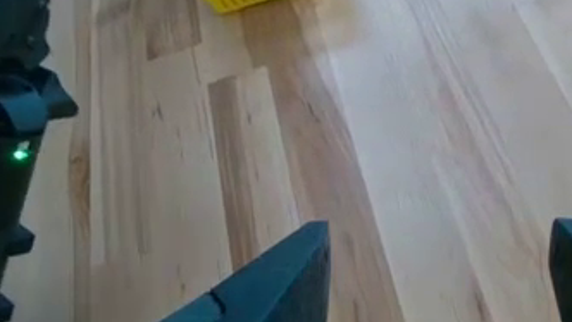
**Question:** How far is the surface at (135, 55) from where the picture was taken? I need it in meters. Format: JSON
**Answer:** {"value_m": 0.451}

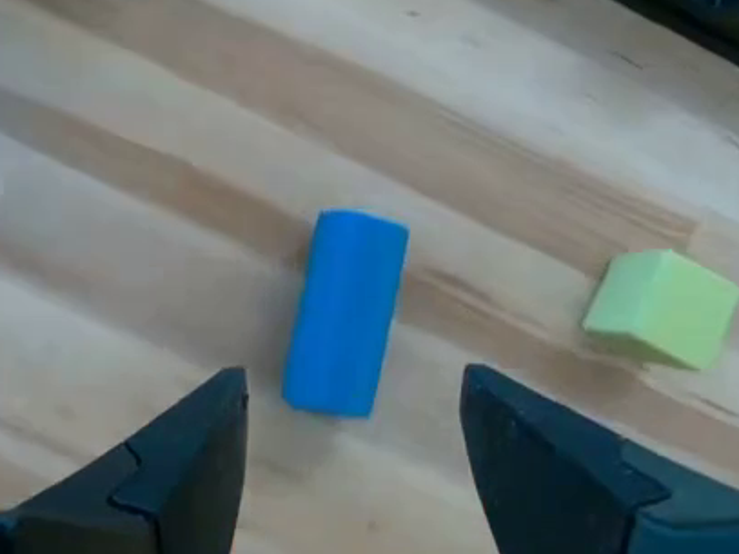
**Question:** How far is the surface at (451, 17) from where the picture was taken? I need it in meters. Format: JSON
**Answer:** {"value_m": 0.219}

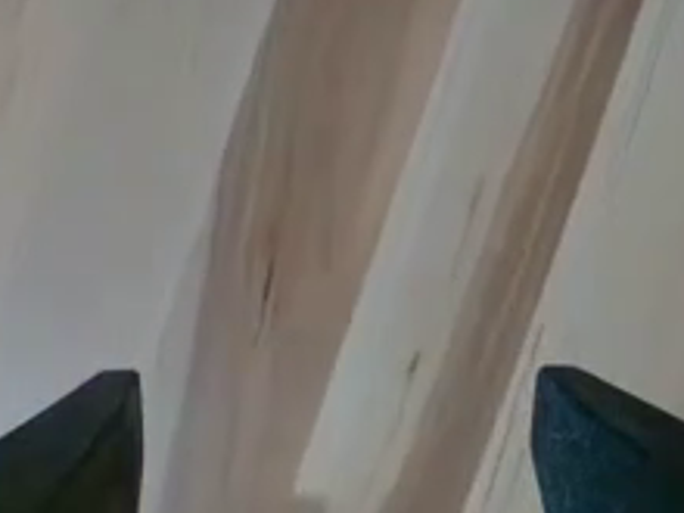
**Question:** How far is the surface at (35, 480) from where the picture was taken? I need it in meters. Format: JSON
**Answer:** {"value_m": 0.076}

